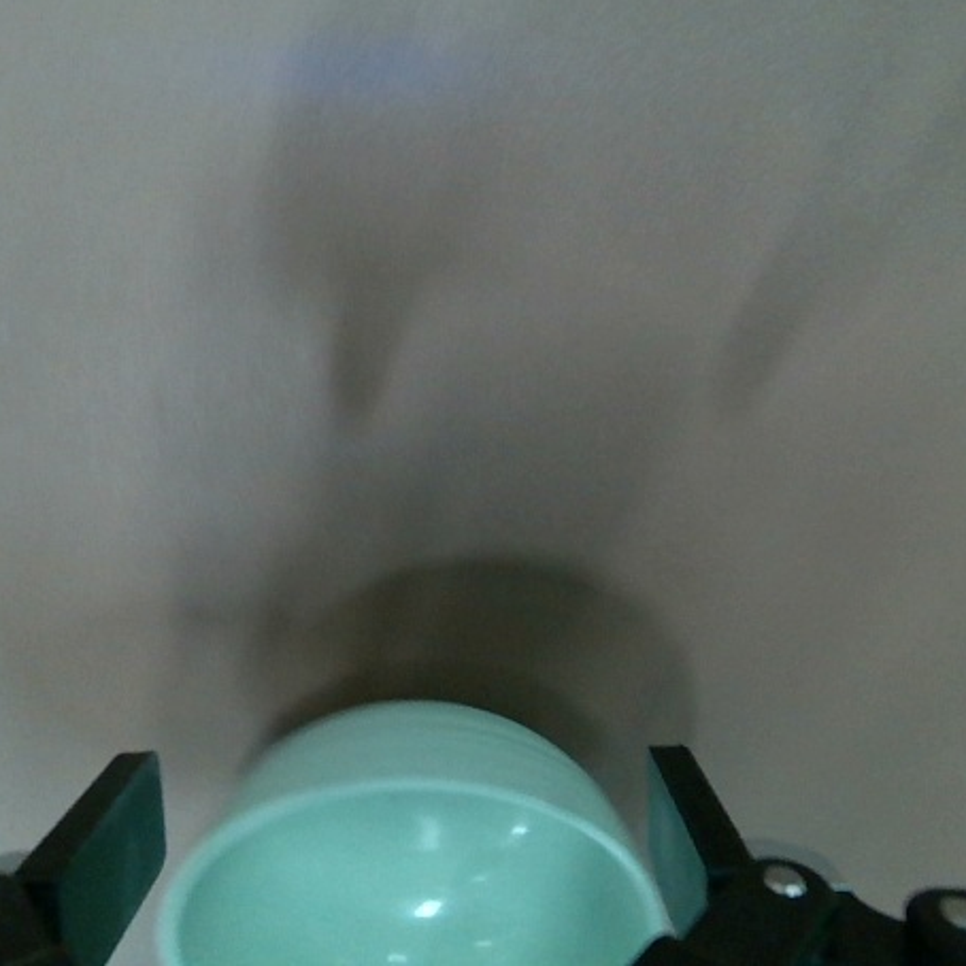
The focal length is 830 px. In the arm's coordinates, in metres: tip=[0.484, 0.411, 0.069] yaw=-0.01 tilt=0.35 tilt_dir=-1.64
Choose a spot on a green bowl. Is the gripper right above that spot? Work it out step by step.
Green bowl: at (364, 881)
Going straight down, the gripper lands at: (424, 572)
Gap right in the image ≈ -0.018 m
Gap up in the image ≈ -0.090 m
Image right, in the arm's axes = (cos(yaw), sin(yaw)) = (cos(-0.01), sin(-0.01)) = (1.000, -0.010)
Image up, in the arm's axes = (-sin(yaw), cos(yaw)) = (0.010, 1.000)
Move = gap right × image right + gap up × image up = -0.018 × (1.000, -0.010) + (-0.090) × (0.010, 1.000) = (-0.019, -0.090) m
New position = tip + move = (0.484, 0.411) + (-0.019, -0.090) = (0.465, 0.321) m
Distance to move = √((-0.019)² + (-0.090)²) = 0.092 m
Lined up (within 0.02 m)? 0.092 ≥ 0.02, so no
